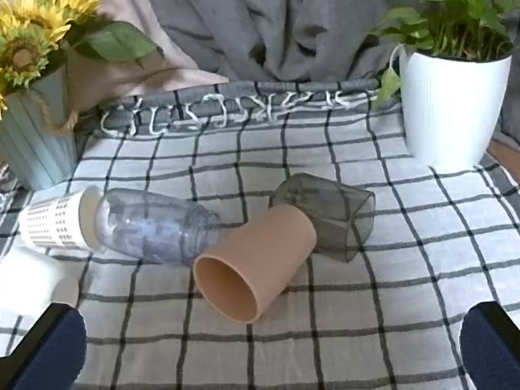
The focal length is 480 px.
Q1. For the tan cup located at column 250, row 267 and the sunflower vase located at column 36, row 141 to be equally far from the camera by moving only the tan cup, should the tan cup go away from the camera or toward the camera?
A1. away from the camera

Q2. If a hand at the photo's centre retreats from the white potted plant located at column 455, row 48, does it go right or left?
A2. left

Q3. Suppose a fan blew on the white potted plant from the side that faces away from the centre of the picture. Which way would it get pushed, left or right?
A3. left

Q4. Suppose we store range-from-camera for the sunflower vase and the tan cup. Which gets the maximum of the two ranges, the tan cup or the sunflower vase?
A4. the sunflower vase

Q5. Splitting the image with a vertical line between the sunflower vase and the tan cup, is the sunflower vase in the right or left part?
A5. left

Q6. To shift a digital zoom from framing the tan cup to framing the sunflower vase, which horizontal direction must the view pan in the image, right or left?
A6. left

